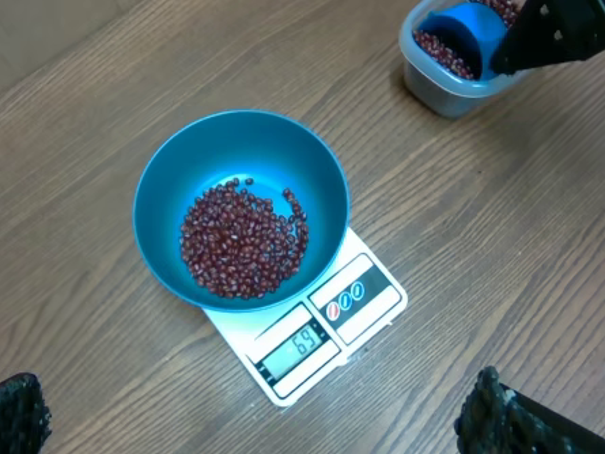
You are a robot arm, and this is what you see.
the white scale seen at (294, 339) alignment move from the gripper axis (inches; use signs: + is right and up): 1.1, -6.8
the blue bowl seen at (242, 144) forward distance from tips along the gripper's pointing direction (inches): 12.7
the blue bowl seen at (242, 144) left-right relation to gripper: left
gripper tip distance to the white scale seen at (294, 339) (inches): 11.7
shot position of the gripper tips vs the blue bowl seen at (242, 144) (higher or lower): lower
